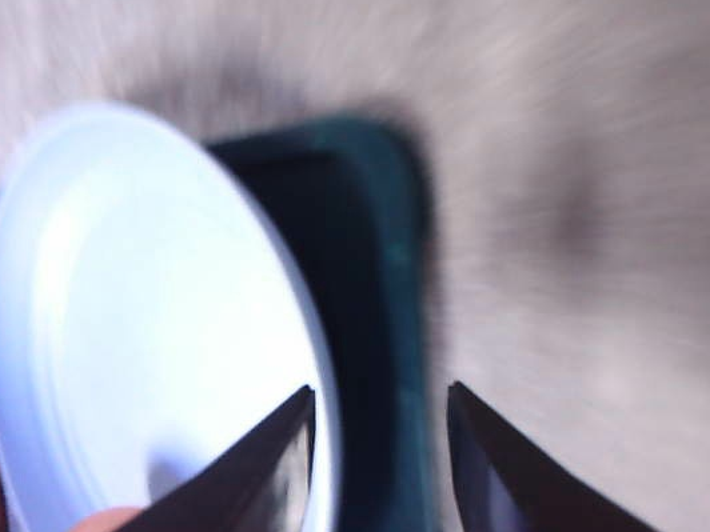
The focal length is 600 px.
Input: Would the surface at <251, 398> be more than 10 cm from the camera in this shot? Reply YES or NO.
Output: YES
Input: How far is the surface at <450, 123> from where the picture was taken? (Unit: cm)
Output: 16 cm
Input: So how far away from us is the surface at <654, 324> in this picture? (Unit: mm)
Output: 134 mm
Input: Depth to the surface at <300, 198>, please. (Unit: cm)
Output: 19 cm
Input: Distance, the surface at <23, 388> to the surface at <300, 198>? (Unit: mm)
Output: 177 mm
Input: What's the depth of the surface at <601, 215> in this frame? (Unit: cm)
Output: 14 cm
